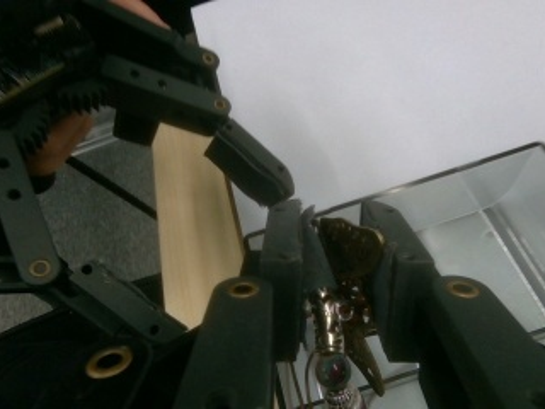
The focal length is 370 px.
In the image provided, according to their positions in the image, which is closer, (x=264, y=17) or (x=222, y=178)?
(x=222, y=178)

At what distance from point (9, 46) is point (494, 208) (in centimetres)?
20.2

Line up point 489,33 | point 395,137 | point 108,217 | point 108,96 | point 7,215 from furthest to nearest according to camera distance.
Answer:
point 108,217 → point 489,33 → point 395,137 → point 108,96 → point 7,215

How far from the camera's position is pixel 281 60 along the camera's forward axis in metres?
0.257

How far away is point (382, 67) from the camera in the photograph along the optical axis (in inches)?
9.22

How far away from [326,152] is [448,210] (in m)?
0.076

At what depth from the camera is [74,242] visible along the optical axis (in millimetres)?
1030

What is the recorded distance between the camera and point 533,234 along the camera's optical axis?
156 mm

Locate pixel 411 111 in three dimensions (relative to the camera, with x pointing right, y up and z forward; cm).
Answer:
(8.2, 5.5, 21.3)

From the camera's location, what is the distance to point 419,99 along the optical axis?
0.708 ft

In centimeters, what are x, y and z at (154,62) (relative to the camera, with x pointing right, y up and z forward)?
(-4.7, 5.7, 15.1)

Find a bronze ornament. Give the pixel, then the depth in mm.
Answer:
(349,247), 90 mm

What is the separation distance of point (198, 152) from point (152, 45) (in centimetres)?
11.3

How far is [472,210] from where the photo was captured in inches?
6.69

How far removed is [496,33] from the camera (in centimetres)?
22.8

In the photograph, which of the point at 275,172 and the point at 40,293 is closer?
the point at 40,293

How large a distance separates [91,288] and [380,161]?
152 mm

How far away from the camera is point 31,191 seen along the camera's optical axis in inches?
4.42
